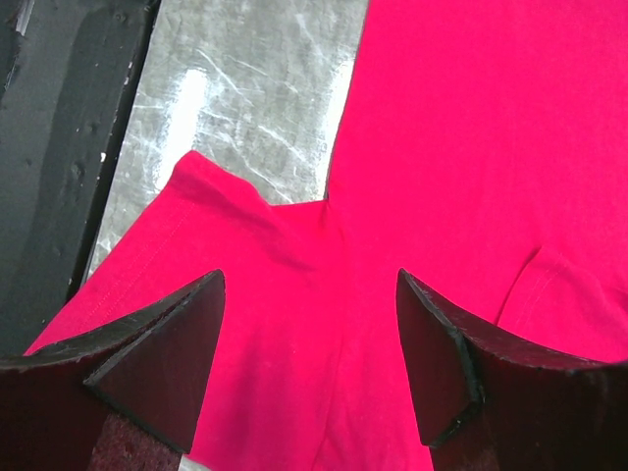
How far off is point (112, 155) from whoever took this picture (cm)?
Answer:
24.3 cm.
Need the farther of point (130, 416) and point (127, 283) from the camera.
Answer:
Point (127, 283).
distance from camera to point (331, 281) (cm)?
Answer:
26.1 cm.
which is nearer, point (96, 422) or point (11, 253)
Answer:
Point (96, 422).
